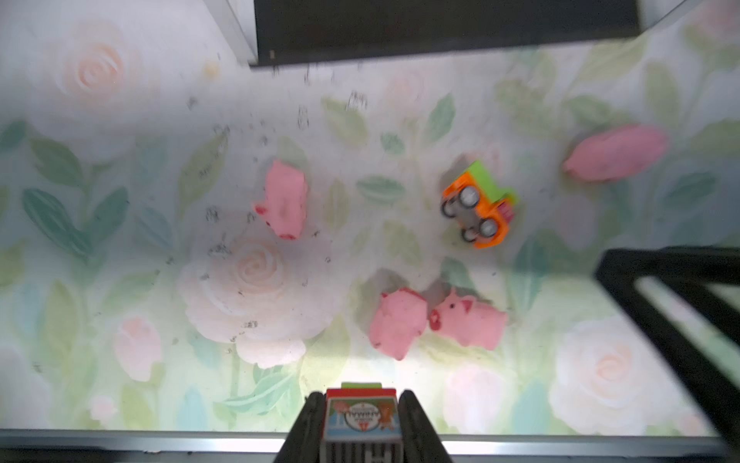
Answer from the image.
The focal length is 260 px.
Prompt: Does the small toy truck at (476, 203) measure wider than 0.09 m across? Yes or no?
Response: No.

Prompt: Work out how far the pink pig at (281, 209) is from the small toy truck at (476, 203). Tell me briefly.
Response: Straight line: 0.119 m.

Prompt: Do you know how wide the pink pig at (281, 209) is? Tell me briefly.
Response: About 0.025 m across.

